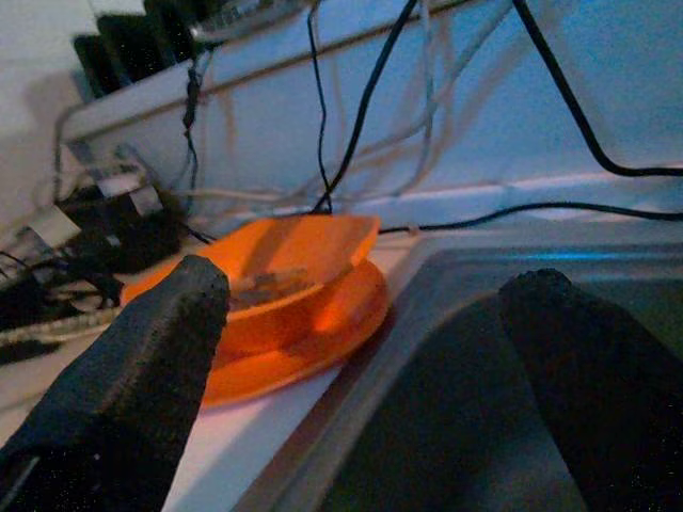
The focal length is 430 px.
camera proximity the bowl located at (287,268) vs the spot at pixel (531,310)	the spot at pixel (531,310)
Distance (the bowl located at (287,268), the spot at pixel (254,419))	0.153m
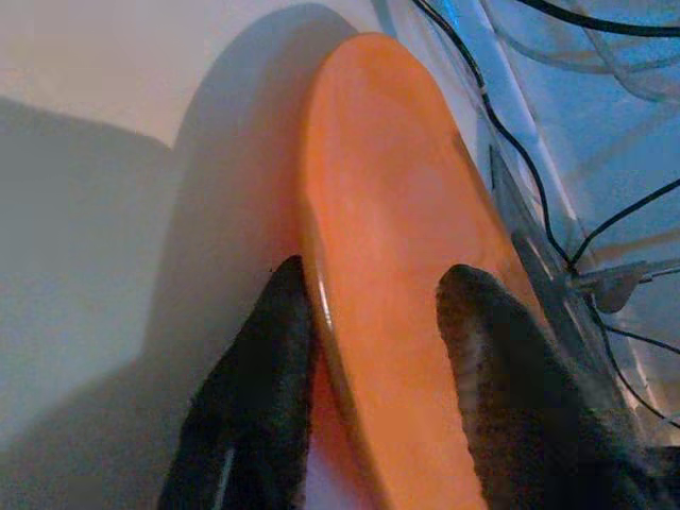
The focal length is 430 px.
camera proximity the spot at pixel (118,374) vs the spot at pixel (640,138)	the spot at pixel (118,374)
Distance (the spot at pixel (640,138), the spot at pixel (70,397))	0.508m
